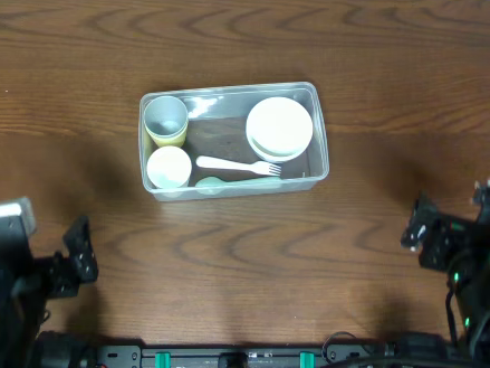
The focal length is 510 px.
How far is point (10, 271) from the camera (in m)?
0.45
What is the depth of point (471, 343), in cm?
47.9
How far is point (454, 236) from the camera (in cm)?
57.6
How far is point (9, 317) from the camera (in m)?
0.44
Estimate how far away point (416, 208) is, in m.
0.66
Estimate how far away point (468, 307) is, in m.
0.52
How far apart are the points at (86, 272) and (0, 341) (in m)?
0.14
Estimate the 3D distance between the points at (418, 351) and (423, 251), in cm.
17.3
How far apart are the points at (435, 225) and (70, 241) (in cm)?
41.8
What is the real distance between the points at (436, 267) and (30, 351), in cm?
46.4
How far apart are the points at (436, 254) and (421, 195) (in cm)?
8.5
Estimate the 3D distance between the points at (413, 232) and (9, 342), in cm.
45.7
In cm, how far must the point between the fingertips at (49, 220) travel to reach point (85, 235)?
5.7
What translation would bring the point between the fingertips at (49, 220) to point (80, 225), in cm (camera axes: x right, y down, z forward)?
5.2, -0.1, -5.4
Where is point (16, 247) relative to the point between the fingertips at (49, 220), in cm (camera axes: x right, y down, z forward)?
-1.2, 2.1, -8.0
